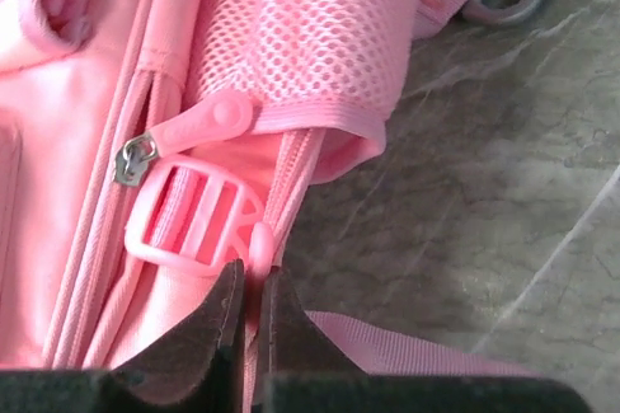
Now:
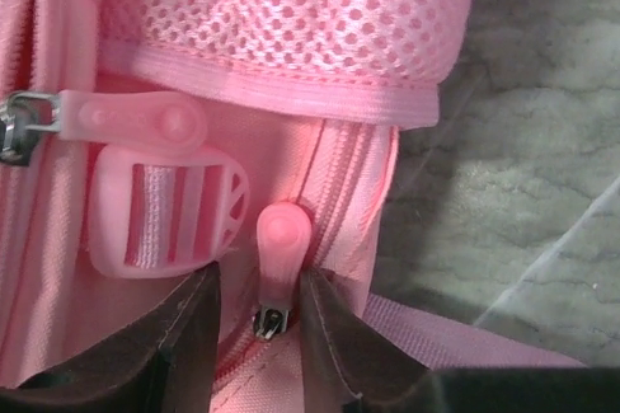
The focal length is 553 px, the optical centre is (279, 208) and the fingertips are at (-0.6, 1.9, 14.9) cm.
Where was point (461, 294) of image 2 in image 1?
[453, 340]
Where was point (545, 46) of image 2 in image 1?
[499, 174]
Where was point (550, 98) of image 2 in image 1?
[504, 207]
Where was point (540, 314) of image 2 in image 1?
[507, 352]
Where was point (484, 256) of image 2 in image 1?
[467, 313]
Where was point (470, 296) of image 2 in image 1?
[459, 342]
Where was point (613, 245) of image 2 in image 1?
[550, 302]
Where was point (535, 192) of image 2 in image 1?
[497, 268]
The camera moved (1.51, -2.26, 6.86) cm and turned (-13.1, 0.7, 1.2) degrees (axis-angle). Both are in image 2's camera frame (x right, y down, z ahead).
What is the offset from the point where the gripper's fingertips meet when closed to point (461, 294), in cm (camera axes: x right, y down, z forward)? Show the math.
Same point in image 1: (453, 340)
Lens distortion: small
With the camera's turn undone = (453, 340) rotated by (13.1, -0.7, -1.2) degrees = (442, 207)
Shift in y = 207 - 294 = -87 px
Pixels from centre = 207 - 208 = -1 px
Depth = (focal length * move down - pixels from centre * move ahead) / shift = (553 * (-2.26) - (-1) * 6.86) / (-87) = (-1249.78 - (-6.86)) / (-87) = -1242.92 / (-87) = 14.3 cm
Right of the camera = (x - centre x) * depth / focal length = (461 - 279) * 14.3 / 553 = 4.7 cm
Down from the camera = (y - centre y) * depth / focal length = (294 - 208) * 14.3 / 553 = 2.2 cm
Offset = (right, down, depth) - fingertips = (4.7, 2.2, 14.3) - (-0.6, 1.9, 14.9) = (5.3, 0.3, -0.6) cm
If I closed now, would that point be between the fingertips? no
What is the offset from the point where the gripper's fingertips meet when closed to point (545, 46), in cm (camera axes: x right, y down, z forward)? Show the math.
Same point in image 1: (499, 174)
Lens distortion: small
With the camera's turn undone = (499, 174) rotated by (13.1, -0.7, -1.2) degrees = (498, 39)
Shift in x = 498 - 545 = -47 px
Pixels from centre = 498 - 279 = 219 px
Depth = (focal length * move right - pixels from centre * move ahead) / shift = (553 * 1.51 - 219 * 6.86) / (-47) = (835.03 - 1502.34) / (-47) = -667.31 / (-47) = 14.2 cm
Right of the camera = (x - centre x) * depth / focal length = (545 - 279) * 14.2 / 553 = 6.8 cm
Down from the camera = (y - centre y) * depth / focal length = (46 - 208) * 14.2 / 553 = -4.2 cm
Offset = (right, down, depth) - fingertips = (6.8, -4.2, 14.2) - (-0.6, 1.9, 14.9) = (7.4, -6.1, -0.7) cm
If I closed now, would that point be between the fingertips? no
